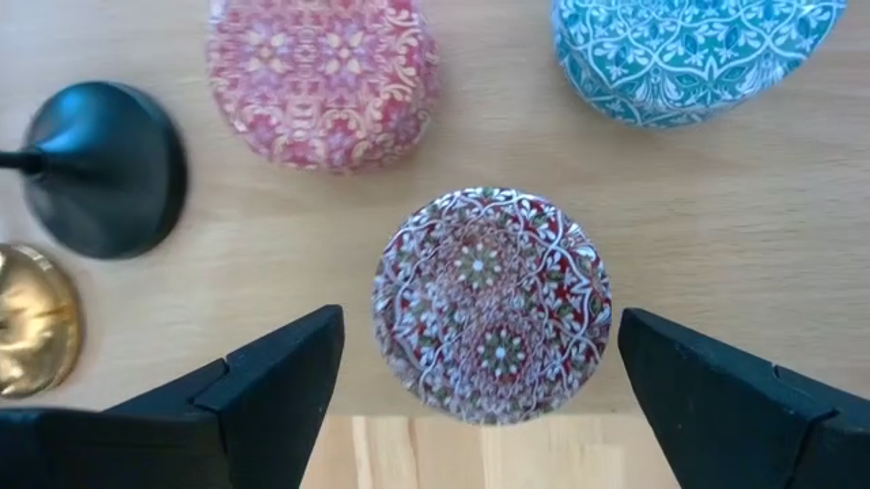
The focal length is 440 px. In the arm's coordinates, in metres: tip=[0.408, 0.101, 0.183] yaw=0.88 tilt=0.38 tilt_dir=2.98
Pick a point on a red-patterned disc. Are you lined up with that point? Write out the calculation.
Red-patterned disc: at (491, 298)
Spot straight below the gripper: (481, 322)
Offset right in the image ≈ 0.002 m
Offset up in the image ≈ 0.007 m
Image right, in the arm's axes = (cos(yaw), sin(yaw)) = (cos(0.88), sin(0.88)) = (0.637, 0.771)
Image up, in the arm's axes = (-sin(yaw), cos(yaw)) = (-0.771, 0.637)
Move = offset right × image right + offset up × image up = 0.002 × (0.637, 0.771) + 0.007 × (-0.771, 0.637) = (-0.004, 0.006) m
Target = tip + move = (0.408, 0.101) + (-0.004, 0.006) = (0.404, 0.107) m
Length of the move = √((-0.004)² + 0.006²) = 0.007 m
Lined up (within 0.02 m)? 0.007 < 0.02, so yes
